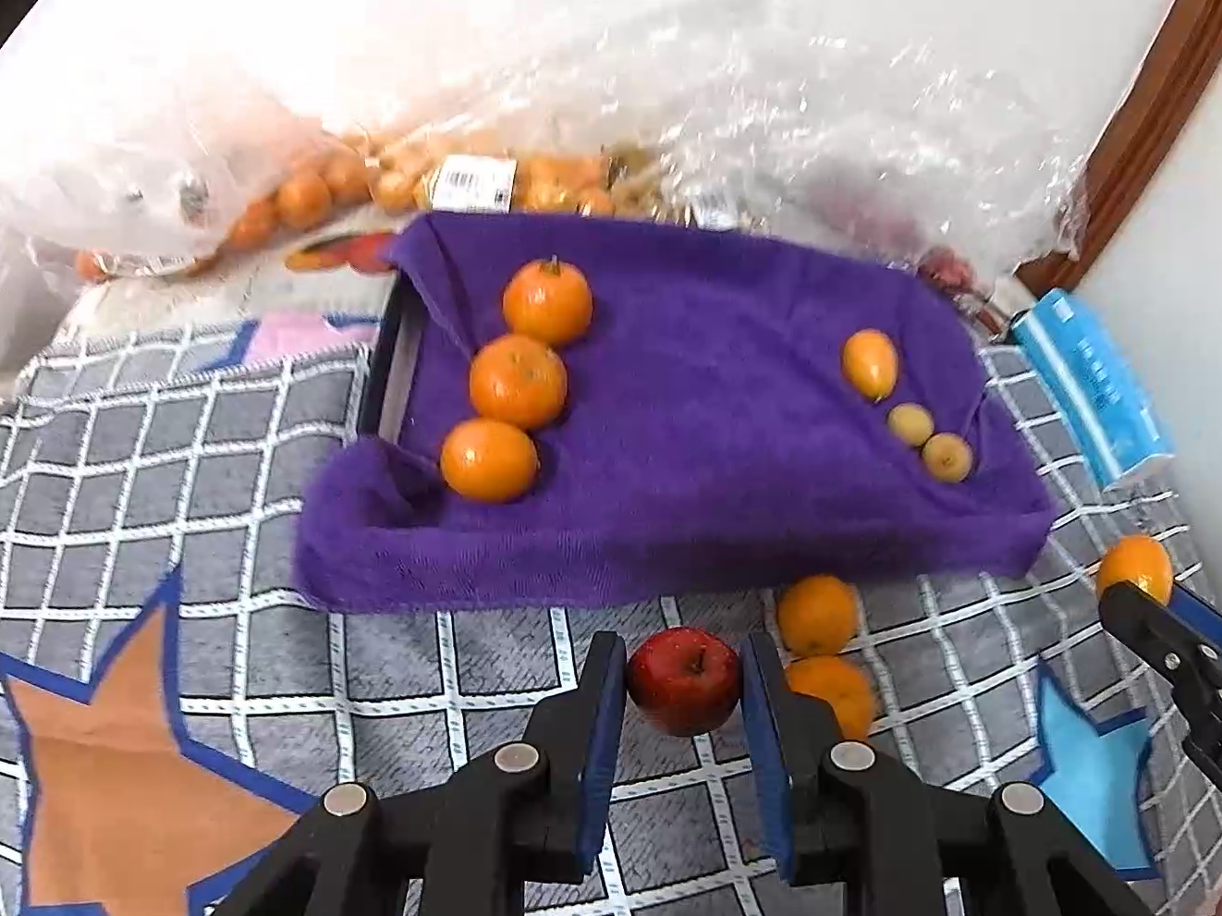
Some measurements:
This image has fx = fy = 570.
How far away does the purple towel sit from the point where this was shot?
(A) 215.9 cm (B) 52.3 cm (C) 106.3 cm (D) 25.8 cm
Answer: D
Please work out how wide the small red apple is.
(A) 2.3 cm (B) 4.8 cm
Answer: A
Distance of the small red apple from the lens?
(A) 18.6 cm (B) 6.2 cm (C) 3.6 cm (D) 10.8 cm
Answer: D
